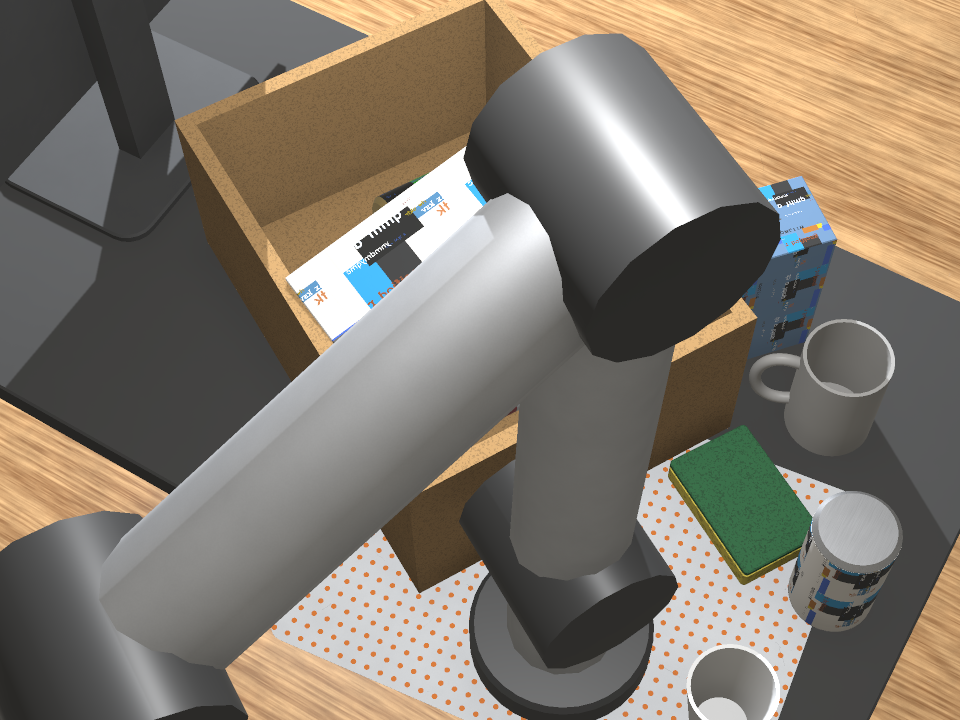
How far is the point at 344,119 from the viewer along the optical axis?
1404 mm

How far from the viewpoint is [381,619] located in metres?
1.264

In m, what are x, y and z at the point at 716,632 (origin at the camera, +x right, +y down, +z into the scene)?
(0.186, 0.214, 1.255)

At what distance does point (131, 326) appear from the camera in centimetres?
141.0

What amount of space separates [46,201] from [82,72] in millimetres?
139

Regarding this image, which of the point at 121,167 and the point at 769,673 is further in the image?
the point at 121,167

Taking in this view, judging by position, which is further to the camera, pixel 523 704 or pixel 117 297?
pixel 117 297

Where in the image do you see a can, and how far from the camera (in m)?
[844, 560], 1.153 m

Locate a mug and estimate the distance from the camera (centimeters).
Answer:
(840, 368), 134.6 centimeters

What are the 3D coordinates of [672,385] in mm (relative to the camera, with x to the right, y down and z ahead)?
(147, 19, 1220)

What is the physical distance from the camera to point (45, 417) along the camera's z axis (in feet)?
4.516

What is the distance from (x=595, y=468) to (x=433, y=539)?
1.019 feet

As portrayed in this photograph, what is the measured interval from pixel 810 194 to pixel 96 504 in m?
1.418

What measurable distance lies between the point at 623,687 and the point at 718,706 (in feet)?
0.262

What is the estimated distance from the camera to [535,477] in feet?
3.154

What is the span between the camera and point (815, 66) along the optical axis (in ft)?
9.202

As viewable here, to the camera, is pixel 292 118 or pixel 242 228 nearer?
pixel 242 228

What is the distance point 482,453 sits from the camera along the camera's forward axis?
1148 millimetres

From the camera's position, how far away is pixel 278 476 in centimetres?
75.5
